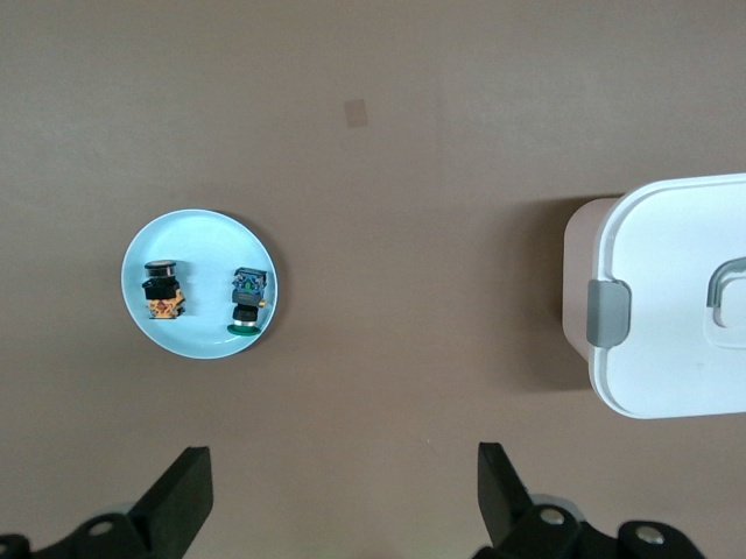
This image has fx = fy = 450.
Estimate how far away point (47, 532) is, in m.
0.635
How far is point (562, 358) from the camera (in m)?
0.599
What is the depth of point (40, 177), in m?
0.528
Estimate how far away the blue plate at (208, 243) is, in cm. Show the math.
Physical size ~ 18.4 cm
Edge pixels: (199, 210), (199, 358)
Size in pixels = 358 - 210 = 148 px
Depth = focal length * physical size / size in pixels = 450 * 18.4 / 148 = 55.9 cm
